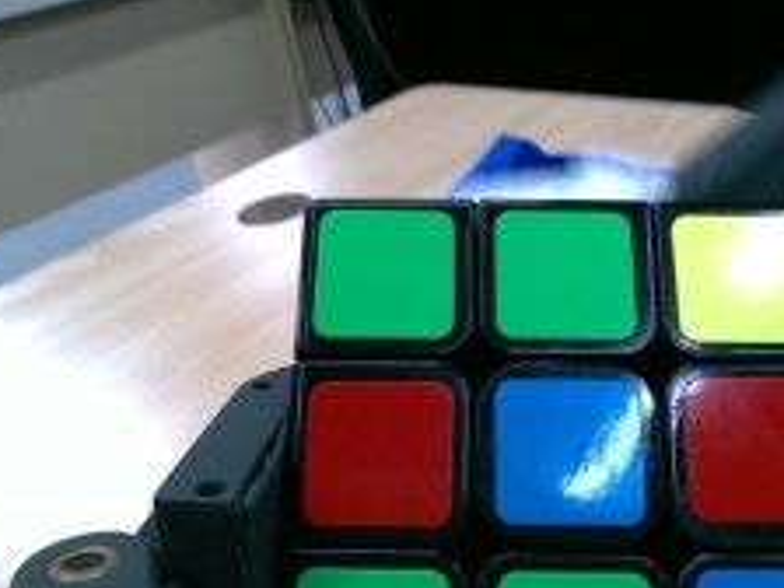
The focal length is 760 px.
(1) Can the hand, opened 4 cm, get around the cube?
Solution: yes
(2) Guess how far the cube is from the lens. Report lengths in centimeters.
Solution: 8.3 cm
